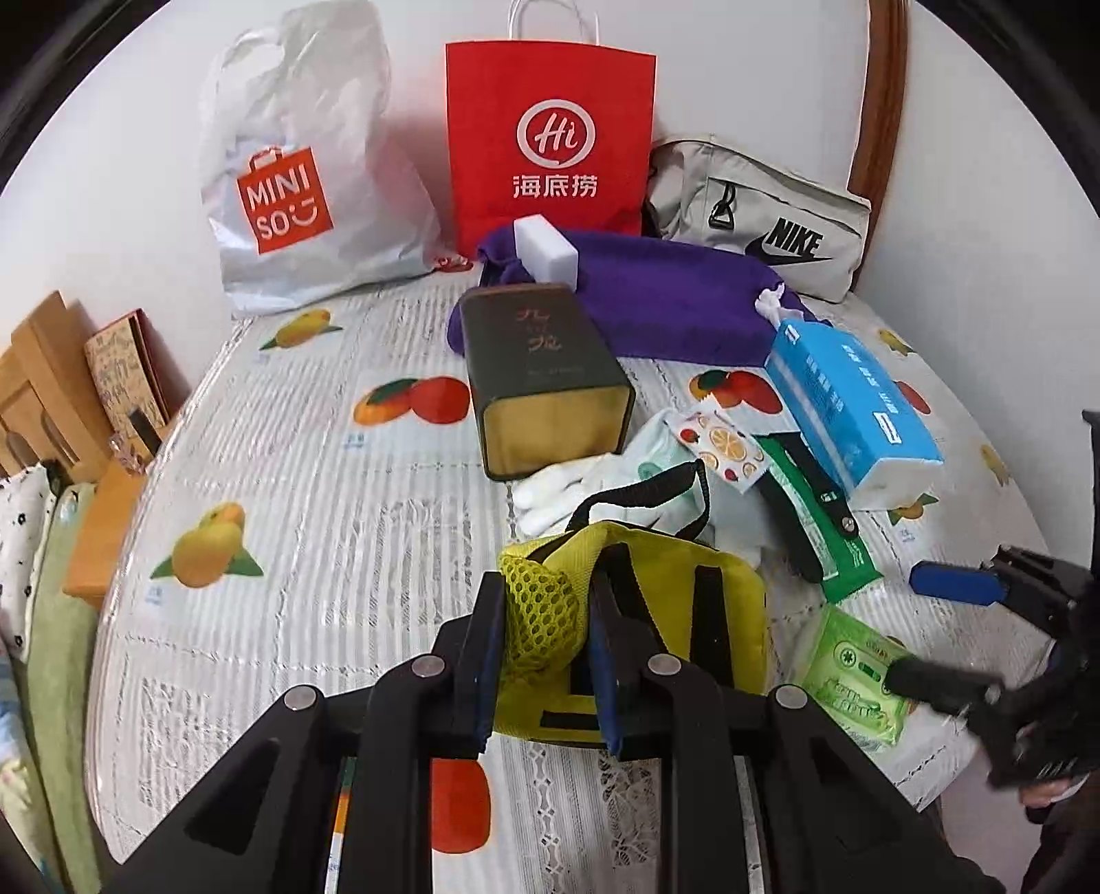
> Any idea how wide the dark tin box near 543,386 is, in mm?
Approximately 78 mm.
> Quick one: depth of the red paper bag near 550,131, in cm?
Approximately 33.9 cm.
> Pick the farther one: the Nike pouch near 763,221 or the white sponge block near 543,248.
The Nike pouch.
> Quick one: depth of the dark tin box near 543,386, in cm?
Approximately 20.0 cm.
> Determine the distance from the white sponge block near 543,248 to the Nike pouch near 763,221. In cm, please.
Approximately 29.8 cm.
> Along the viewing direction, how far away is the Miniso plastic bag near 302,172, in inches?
Approximately 9.9 in.
